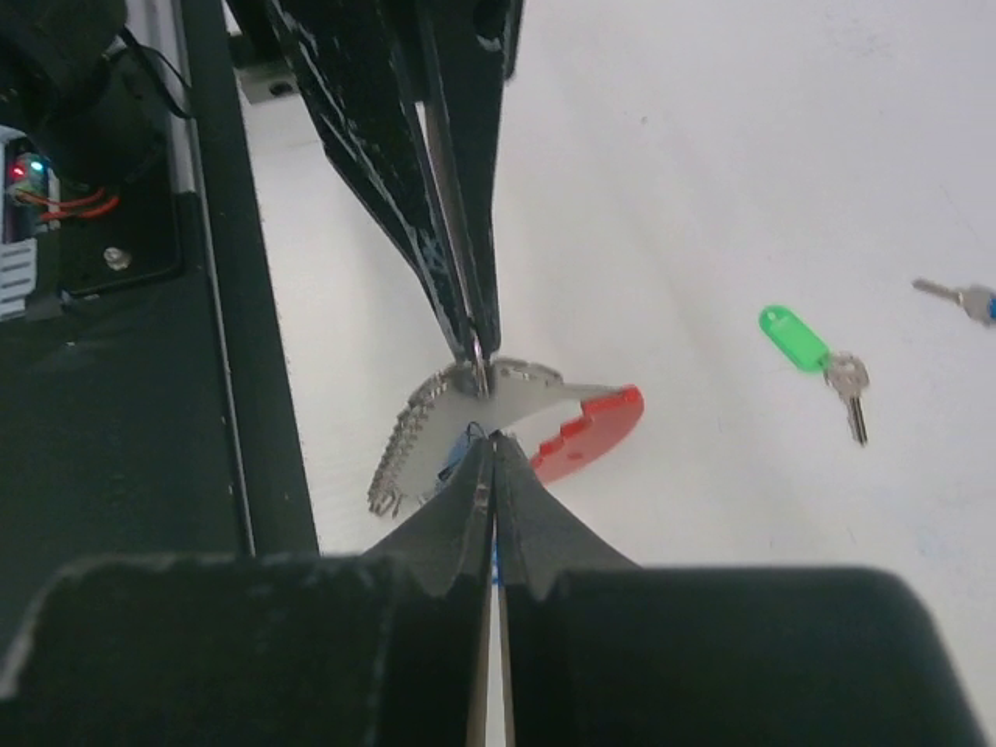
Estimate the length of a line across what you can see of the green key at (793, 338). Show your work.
True size ~ 4.8 cm
Opposite edges: (764, 309), (823, 368)
Size in the image = sqrt((823 - 764)**2 + (368 - 309)**2) = 83 px
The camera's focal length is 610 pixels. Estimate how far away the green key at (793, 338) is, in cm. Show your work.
Distance = focal length * true size / size in the image = 610 * 4.8 / 83 = 35.3 cm
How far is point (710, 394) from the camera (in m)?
0.346
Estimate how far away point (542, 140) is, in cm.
41.8
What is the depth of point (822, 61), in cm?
45.1
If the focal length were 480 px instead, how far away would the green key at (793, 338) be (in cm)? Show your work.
Distance = focal length * true size / size in the image = 480 * 4.8 / 83 = 27.8 cm
